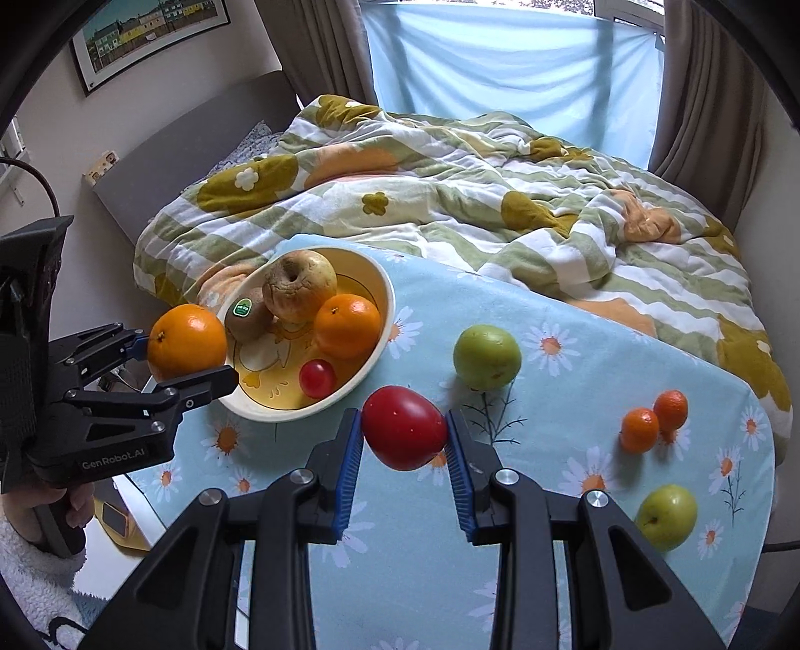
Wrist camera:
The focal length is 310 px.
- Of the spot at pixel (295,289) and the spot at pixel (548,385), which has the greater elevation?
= spot at pixel (295,289)
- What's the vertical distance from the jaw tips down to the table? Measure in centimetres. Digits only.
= 10.9
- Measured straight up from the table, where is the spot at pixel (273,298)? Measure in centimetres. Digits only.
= 5.8
